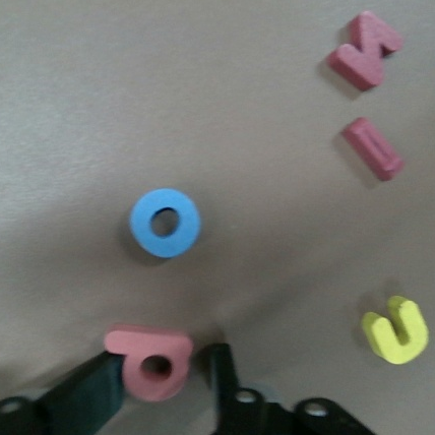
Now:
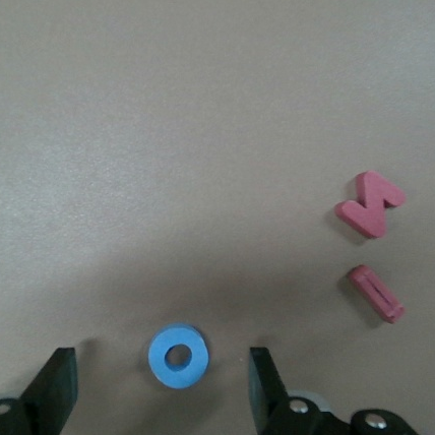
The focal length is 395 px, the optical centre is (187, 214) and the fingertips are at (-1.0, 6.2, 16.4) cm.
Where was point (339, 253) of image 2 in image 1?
[334, 108]
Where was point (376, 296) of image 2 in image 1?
[374, 149]
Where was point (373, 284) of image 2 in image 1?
[370, 136]
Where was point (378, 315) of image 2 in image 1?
[375, 173]
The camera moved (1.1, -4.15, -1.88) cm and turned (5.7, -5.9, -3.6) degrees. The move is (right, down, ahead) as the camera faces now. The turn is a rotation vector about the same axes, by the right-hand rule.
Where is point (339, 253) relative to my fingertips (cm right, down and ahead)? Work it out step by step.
Match in image 1: (334, 108)
Lens distortion: small
With the camera's turn undone = (334, 108) rotated by (-5.7, 5.9, 3.6) degrees = (384, 156)
Parallax in y = 156 - 253 = -97 px
Pixels from centre = 156 - 214 = -58 px
Depth = (focal length * move down - pixels from centre * move ahead) / parallax = (395 * (-4.15) - (-58) * (-1.88)) / (-97) = (-1639.25 - 109.04) / (-97) = -1748.29 / (-97) = 18.0 cm
Right of the camera = (x - centre x) * depth / focal length = (339 - 187) * 18.0 / 395 = 6.9 cm
Down from the camera = (y - centre y) * depth / focal length = (253 - 214) * 18.0 / 395 = 1.8 cm
Offset = (right, down, depth) - fingertips = (6.9, 1.8, 18.0) - (-1.0, 6.2, 16.4) = (7.9, -4.4, 1.6) cm
Between the fingers? no
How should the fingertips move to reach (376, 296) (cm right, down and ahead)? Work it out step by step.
Match in image 1: (374, 149)
Lens distortion: small
With the camera's turn undone = (374, 149) rotated by (-5.7, 5.9, 3.6) degrees = (427, 200)
Parallax in y = 200 - 296 = -96 px
Pixels from centre = 200 - 214 = -14 px
Depth = (focal length * move down - pixels from centre * move ahead) / parallax = (395 * (-4.15) - (-14) * (-1.88)) / (-96) = (-1639.25 - 26.32) / (-96) = -1665.57 / (-96) = 17.3 cm
Right of the camera = (x - centre x) * depth / focal length = (376 - 187) * 17.3 / 395 = 8.3 cm
Down from the camera = (y - centre y) * depth / focal length = (296 - 214) * 17.3 / 395 = 3.6 cm
Offset = (right, down, depth) - fingertips = (8.3, 3.6, 17.3) - (-1.0, 6.2, 16.4) = (9.3, -2.6, 0.9) cm
Between the fingers? no
